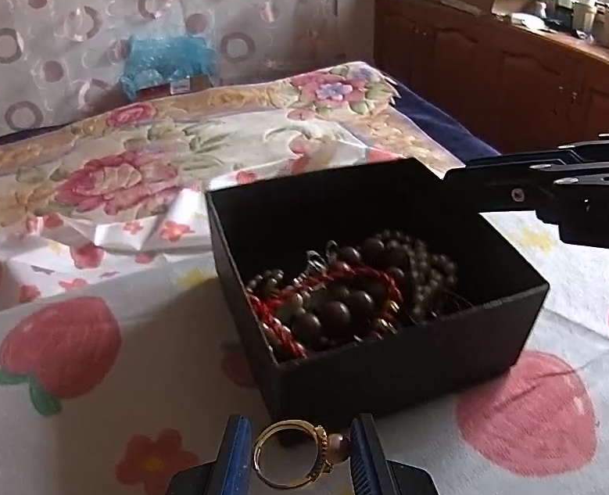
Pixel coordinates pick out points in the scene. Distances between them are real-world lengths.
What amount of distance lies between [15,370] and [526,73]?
1627 mm

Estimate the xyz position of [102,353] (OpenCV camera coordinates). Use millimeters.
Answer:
(-107, 54, 235)

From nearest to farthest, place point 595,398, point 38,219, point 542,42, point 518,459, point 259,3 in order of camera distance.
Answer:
point 518,459, point 595,398, point 38,219, point 542,42, point 259,3

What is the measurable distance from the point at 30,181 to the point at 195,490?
1126mm

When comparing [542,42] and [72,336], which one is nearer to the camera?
[72,336]

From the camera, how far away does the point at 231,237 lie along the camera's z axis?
26.1 cm

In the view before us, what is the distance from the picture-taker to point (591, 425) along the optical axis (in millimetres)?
195

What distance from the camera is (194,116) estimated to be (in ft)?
3.98

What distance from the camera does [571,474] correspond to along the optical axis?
0.17 meters

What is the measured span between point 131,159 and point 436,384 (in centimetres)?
99.8

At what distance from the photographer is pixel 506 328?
195mm

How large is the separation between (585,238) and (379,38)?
227.3cm

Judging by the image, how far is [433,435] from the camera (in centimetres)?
19.6

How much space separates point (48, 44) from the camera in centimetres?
159.1

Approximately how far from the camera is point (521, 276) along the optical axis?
0.21 metres

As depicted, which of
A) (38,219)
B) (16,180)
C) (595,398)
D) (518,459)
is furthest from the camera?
(16,180)

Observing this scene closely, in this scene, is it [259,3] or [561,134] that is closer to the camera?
[561,134]

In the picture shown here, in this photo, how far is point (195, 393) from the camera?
0.21 meters

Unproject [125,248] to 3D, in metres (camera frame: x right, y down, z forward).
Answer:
(-0.293, -0.004, 0.754)

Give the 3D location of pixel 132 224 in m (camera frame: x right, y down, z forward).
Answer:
(-0.297, -0.044, 0.799)

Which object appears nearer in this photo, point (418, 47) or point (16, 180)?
point (16, 180)

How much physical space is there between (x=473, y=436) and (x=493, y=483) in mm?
25

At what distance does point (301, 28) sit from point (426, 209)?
194.5 centimetres
